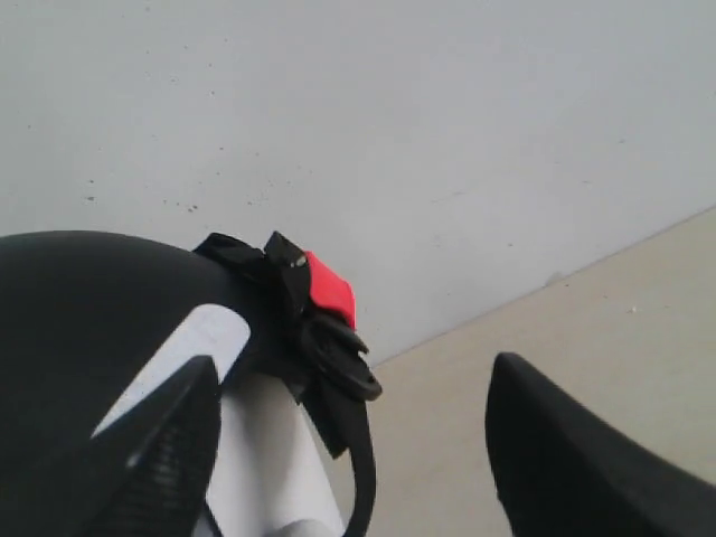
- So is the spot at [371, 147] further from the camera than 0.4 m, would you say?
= yes
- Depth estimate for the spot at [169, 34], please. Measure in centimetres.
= 51.0
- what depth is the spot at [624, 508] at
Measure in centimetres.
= 6.6
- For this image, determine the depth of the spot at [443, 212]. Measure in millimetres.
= 578
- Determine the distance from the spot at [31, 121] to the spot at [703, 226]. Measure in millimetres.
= 689
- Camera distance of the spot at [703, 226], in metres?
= 0.525
